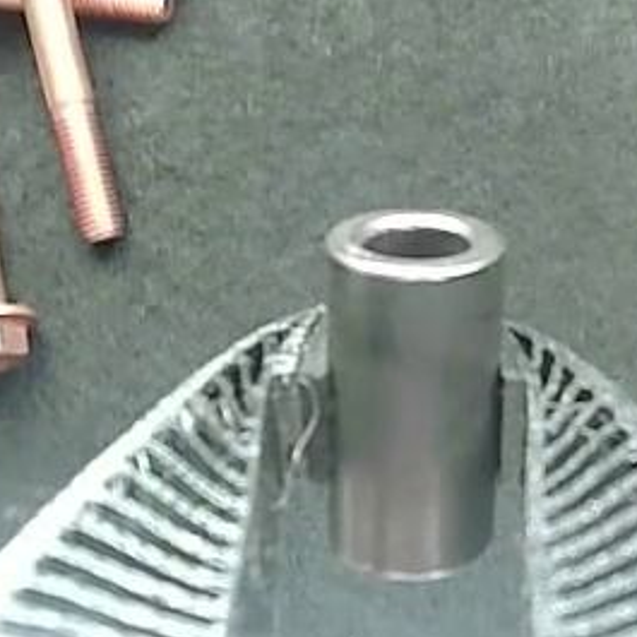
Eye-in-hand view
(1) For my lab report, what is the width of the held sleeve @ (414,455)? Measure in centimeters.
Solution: 1.8 centimeters
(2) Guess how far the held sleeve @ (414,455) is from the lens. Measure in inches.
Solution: 4.5 inches
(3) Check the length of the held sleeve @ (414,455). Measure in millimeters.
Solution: 40 millimeters
